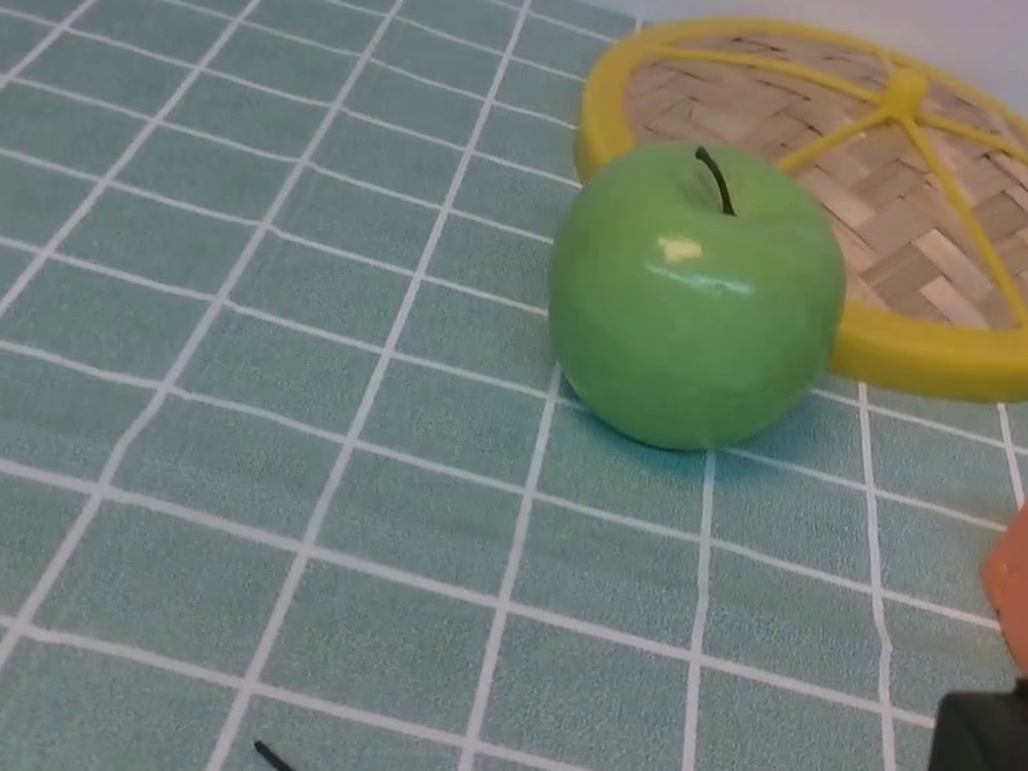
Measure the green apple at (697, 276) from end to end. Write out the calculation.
Physical size: about 8.0 cm
Edges: (676, 449), (713, 148)
Size in pixels = sqrt((713 - 676)^2 + (449 - 148)^2) = 303 px
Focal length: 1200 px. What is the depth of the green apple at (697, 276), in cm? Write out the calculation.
Distance = focal length * physical size / size in pixels = 1200 * 8.0 / 303 = 31.7 cm
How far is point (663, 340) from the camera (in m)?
0.304
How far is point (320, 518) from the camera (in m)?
0.291
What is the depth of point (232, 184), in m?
0.386
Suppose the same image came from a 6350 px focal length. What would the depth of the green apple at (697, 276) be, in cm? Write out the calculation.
Distance = focal length * physical size / size in pixels = 6350 * 8.0 / 303 = 167.7 cm
